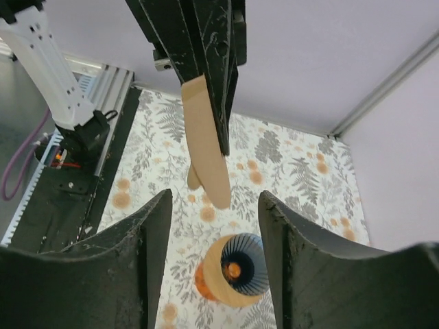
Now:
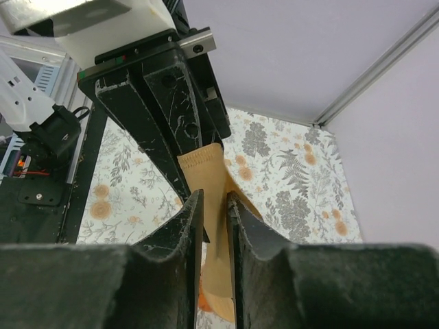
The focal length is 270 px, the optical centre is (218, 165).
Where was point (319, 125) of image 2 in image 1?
[335, 136]
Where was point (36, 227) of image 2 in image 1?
[66, 211]
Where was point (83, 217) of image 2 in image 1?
[106, 206]
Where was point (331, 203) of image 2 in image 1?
[340, 212]
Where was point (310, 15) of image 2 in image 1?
[321, 31]
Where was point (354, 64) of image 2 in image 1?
[367, 78]
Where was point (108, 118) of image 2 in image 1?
[134, 121]
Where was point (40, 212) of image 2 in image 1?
[70, 199]
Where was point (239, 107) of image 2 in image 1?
[254, 116]
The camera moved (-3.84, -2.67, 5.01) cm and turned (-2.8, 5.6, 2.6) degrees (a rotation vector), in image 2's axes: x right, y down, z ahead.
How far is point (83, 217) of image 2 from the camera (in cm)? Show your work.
In image 1: (106, 206)
Lens distortion: small
Corrected for the turn = (106, 206) rotated by (2.8, -5.6, -2.6) degrees = (76, 200)
Disparity in y = 200 - 217 = -17 px
Pixels from centre = 200 - 165 = 35 px
Depth = (focal length * move down - pixels from centre * move ahead) / disparity = (270 * (-2.67) - 35 * 5.01) / (-17) = (-720.9 - 175.35) / (-17) = -896.25 / (-17) = 52.7 cm
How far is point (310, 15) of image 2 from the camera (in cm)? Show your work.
In image 1: (321, 31)
Lens distortion: small
Corrected for the turn = (321, 31) rotated by (2.8, -5.6, -2.6) degrees = (288, 15)
Disparity in x = 288 - 310 = -22 px
Pixels from centre = 288 - 218 = 70 px
Depth = (focal length * move right - pixels from centre * move ahead) / disparity = (270 * (-3.84) - 70 * 5.01) / (-22) = (-1036.8 - 350.7) / (-22) = -1387.5 / (-22) = 63.1 cm
